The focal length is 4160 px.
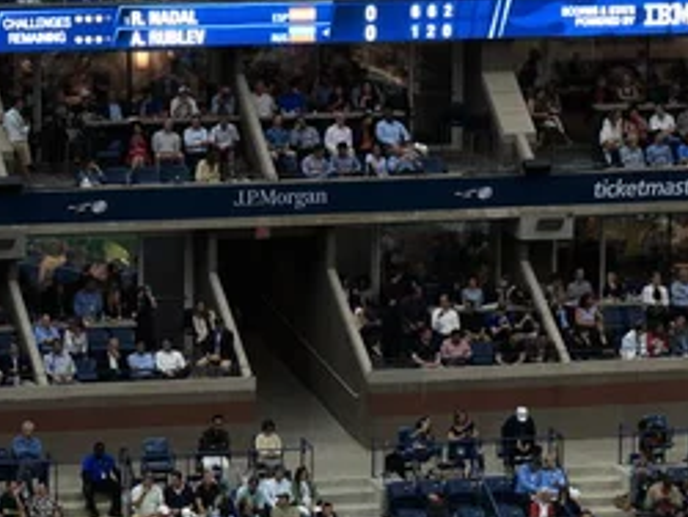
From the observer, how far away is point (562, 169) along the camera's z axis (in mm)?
66108

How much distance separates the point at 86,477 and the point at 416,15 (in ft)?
34.3

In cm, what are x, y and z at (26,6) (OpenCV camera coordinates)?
(-494, -392, 6464)

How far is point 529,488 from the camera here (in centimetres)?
6112

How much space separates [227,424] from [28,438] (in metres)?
3.73

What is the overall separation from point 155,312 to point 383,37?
571cm

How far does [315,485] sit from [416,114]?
8.85 meters

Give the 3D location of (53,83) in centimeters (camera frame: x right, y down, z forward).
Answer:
(-465, -280, 6663)

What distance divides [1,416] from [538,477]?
8.08 m

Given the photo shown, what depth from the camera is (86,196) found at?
63841mm

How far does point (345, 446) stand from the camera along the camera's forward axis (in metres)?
64.3

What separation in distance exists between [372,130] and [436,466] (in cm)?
726

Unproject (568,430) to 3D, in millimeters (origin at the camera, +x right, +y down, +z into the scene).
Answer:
(3483, 2672, 64724)

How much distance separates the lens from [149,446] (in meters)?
60.8

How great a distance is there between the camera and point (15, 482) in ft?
196

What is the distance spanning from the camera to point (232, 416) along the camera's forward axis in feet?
207

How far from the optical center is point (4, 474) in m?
60.2

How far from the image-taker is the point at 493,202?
216 ft
